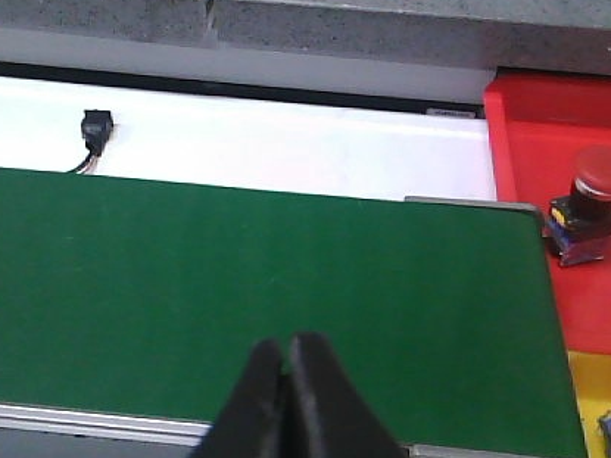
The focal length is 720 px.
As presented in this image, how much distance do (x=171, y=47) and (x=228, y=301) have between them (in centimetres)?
27.4

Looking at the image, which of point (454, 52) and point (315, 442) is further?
point (454, 52)

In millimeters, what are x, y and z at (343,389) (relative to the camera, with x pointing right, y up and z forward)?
(5, -21, 97)

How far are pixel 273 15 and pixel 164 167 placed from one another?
0.14m

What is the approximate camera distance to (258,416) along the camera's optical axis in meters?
0.09

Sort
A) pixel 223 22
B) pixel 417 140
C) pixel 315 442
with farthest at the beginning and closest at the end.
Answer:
pixel 417 140 > pixel 223 22 > pixel 315 442

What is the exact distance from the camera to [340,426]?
0.09 metres

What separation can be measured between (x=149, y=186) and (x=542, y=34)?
0.985ft

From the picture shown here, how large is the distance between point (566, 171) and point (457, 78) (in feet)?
0.35

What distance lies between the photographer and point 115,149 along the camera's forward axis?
0.54 meters

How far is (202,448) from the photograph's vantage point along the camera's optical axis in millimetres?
83

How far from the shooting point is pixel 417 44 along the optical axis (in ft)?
1.75

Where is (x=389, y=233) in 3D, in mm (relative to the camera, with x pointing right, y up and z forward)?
(47, -2, 405)

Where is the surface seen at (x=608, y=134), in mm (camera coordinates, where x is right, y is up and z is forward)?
(237, 74, 578)

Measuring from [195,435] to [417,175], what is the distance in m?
0.28

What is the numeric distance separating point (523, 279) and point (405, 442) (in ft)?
0.39

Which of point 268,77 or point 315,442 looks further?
point 268,77

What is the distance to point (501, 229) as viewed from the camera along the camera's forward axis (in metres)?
0.41

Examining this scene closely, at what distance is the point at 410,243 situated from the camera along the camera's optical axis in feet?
1.32

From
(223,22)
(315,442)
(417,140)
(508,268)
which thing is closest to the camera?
(315,442)

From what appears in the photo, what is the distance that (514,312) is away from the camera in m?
0.38

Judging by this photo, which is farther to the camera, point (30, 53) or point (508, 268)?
point (30, 53)

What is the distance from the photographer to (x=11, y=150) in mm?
538
